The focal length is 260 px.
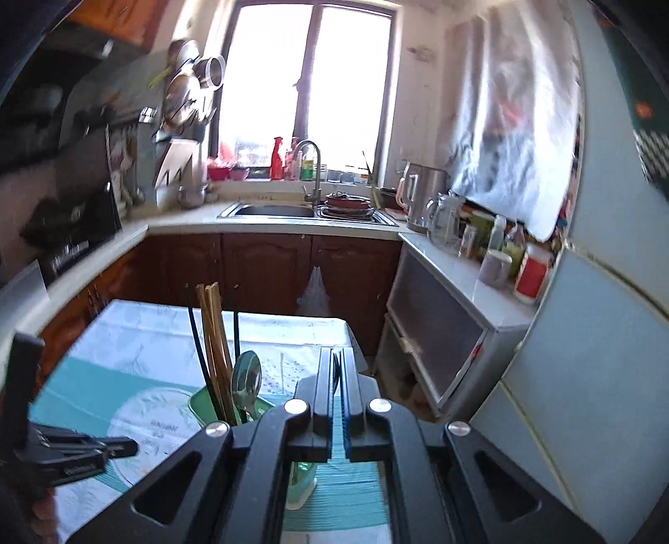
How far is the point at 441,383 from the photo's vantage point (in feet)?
2.014

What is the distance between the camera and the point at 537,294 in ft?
1.626

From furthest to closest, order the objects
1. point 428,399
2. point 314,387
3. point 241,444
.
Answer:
point 428,399
point 314,387
point 241,444

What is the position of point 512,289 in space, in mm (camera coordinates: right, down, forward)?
(463, 1, 557)

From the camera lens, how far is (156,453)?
22.3 centimetres

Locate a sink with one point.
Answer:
(272, 209)

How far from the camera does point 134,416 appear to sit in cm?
25.7

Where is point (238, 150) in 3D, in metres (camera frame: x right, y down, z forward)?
(-0.548, -0.781, 1.224)

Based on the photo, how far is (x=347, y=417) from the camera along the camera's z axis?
0.070m

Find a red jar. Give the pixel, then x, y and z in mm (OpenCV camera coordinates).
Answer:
[531, 276], at (481, -31, 494)

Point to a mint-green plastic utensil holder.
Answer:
(201, 404)

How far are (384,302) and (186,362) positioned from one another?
0.819m

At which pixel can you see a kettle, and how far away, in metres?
(422,197), 0.917 metres

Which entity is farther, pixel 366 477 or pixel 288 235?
pixel 288 235

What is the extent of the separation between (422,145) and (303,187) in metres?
0.687

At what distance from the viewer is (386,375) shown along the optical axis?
1.062 m

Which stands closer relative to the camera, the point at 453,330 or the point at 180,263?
the point at 453,330

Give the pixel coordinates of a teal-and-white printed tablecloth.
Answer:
(138, 347)

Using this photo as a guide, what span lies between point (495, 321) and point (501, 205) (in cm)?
54.5

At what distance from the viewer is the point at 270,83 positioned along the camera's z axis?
3.487 ft

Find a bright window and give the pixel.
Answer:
(310, 84)

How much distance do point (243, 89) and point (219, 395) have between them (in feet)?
5.081

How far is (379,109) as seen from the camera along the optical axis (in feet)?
3.941
